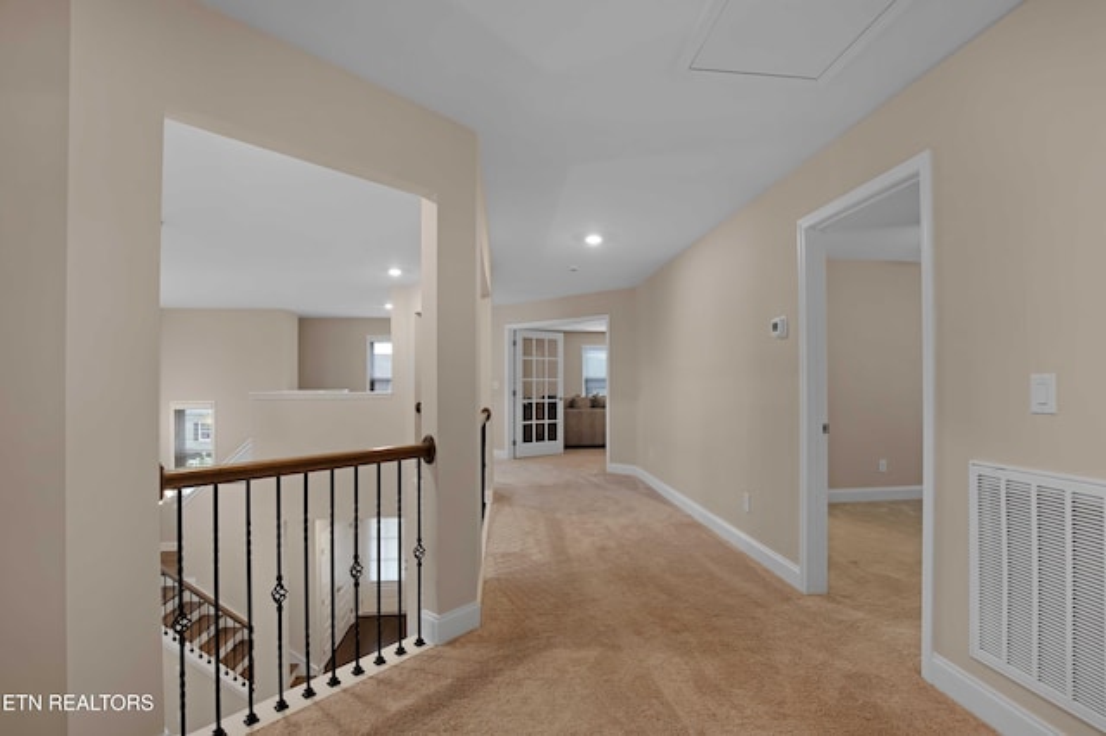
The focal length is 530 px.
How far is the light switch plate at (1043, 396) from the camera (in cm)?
166.5
